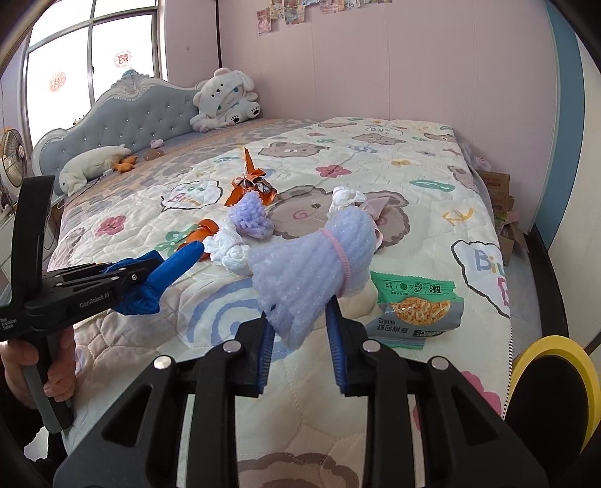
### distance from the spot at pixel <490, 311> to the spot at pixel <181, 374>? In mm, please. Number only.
272

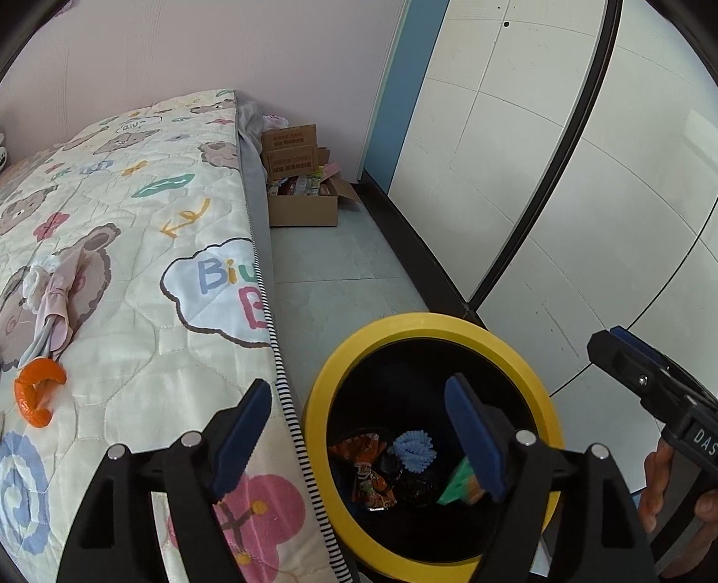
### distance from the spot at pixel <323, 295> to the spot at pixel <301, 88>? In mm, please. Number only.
1081

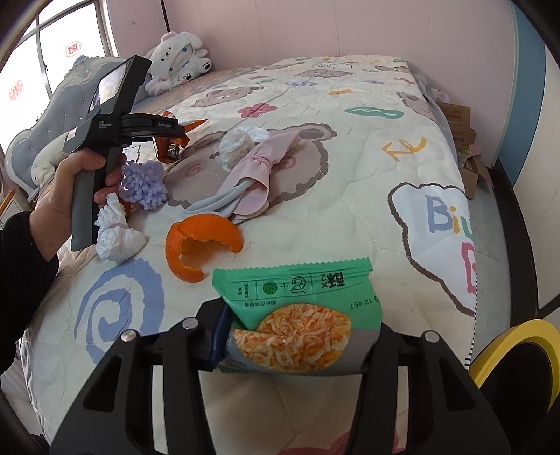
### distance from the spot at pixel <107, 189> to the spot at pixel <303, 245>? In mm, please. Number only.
214

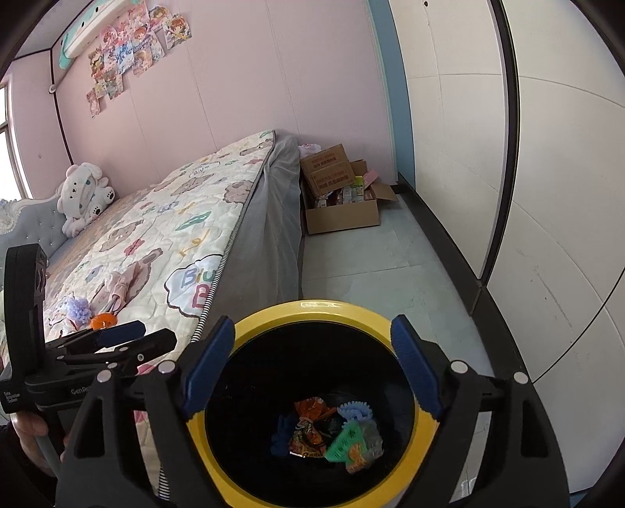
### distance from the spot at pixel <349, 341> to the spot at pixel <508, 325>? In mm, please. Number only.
551

